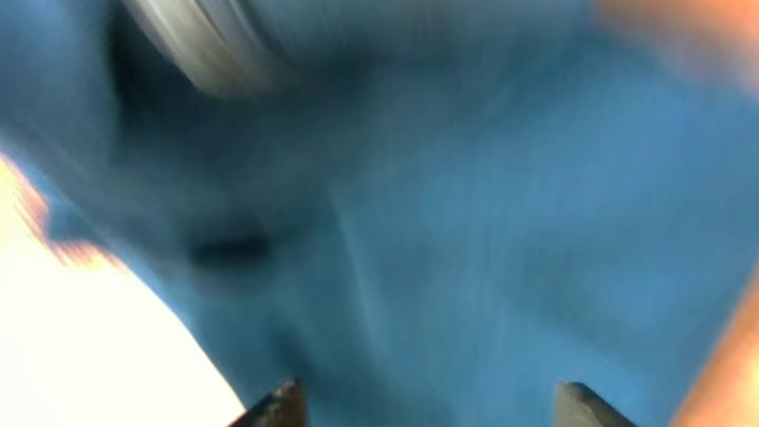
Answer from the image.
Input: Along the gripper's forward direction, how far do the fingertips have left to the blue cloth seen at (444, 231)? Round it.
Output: 8 cm.
